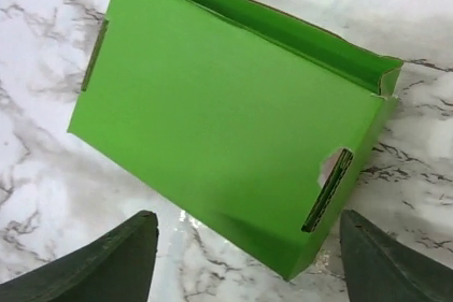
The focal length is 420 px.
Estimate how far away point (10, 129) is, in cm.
25.2
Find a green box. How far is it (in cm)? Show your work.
Pixel: (220, 98)
Edges: (187, 210), (270, 8)
Size in pixels = sqrt((270 - 187)^2 + (210 - 8)^2) = 218 px
Real size: about 8.7 cm
Distance = focal length * real size / size in pixels = 420 * 8.7 / 218 = 16.8 cm
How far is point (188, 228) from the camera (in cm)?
20.9
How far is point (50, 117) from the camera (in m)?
0.239
